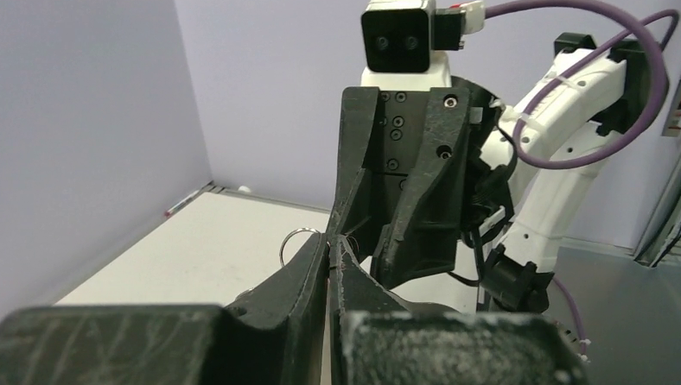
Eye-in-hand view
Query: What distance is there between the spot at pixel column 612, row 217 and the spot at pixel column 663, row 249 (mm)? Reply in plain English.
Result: Straight-line distance, the spot at pixel column 612, row 217 to the spot at pixel column 663, row 249: 95 millimetres.
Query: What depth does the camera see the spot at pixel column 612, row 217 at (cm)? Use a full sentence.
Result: The spot at pixel column 612, row 217 has a depth from the camera of 72.1 centimetres.
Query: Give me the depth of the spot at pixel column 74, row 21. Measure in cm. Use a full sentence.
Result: From the viewpoint of this photo, the spot at pixel column 74, row 21 is 65.5 centimetres away.
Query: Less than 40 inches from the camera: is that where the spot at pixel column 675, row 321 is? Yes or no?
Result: Yes
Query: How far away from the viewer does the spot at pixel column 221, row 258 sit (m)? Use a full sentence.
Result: Along the camera's viewing axis, the spot at pixel column 221, row 258 is 0.755 metres out.
